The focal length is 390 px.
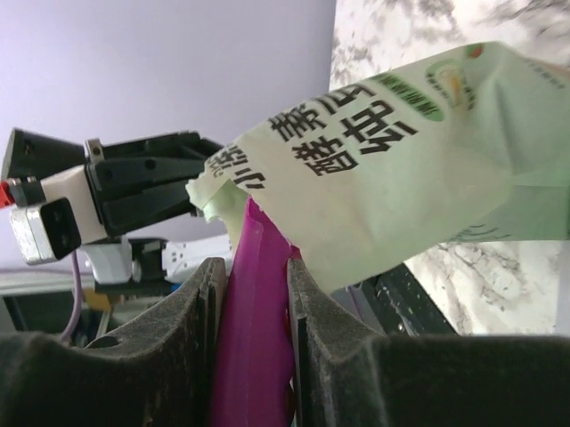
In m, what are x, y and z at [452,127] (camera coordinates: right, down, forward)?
(0.083, -0.043, 0.195)

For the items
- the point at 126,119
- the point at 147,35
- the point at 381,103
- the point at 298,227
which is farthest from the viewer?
the point at 126,119

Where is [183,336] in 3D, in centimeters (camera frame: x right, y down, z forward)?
(-2.0, 2.5, 7.6)

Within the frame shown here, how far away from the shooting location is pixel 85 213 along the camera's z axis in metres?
0.292

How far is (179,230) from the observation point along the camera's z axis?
2.991ft

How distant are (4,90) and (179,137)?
59.0 centimetres

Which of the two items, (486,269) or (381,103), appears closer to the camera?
(381,103)

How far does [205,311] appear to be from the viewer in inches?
3.76

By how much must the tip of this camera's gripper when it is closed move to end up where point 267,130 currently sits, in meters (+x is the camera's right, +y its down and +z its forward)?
(0.002, -0.064, 0.059)

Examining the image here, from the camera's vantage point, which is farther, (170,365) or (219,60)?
(219,60)

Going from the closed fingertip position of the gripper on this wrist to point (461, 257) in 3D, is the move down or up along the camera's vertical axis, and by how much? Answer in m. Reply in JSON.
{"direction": "down", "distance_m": 0.025}

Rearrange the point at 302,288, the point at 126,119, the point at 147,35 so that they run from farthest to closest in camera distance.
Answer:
the point at 126,119 > the point at 147,35 > the point at 302,288

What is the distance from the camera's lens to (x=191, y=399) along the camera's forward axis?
0.264ft

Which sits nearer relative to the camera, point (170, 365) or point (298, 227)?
point (170, 365)

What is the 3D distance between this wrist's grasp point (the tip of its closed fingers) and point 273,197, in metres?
0.034

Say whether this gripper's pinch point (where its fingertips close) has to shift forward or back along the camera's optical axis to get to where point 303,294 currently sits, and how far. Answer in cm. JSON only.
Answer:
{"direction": "back", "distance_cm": 4.7}

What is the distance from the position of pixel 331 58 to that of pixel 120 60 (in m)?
0.398

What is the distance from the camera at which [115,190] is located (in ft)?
0.962

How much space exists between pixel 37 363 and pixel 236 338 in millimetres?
73

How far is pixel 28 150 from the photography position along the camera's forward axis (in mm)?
323

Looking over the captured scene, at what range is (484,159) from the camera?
0.633 ft

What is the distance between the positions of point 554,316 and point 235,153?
26.7 cm

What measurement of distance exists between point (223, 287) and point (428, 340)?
95 mm

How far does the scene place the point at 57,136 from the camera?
75.8cm

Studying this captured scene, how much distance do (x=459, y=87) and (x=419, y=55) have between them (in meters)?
0.260

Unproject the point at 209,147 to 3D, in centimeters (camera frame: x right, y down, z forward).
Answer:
(-6.6, -5.8, 33.5)

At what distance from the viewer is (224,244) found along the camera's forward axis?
63.6 centimetres
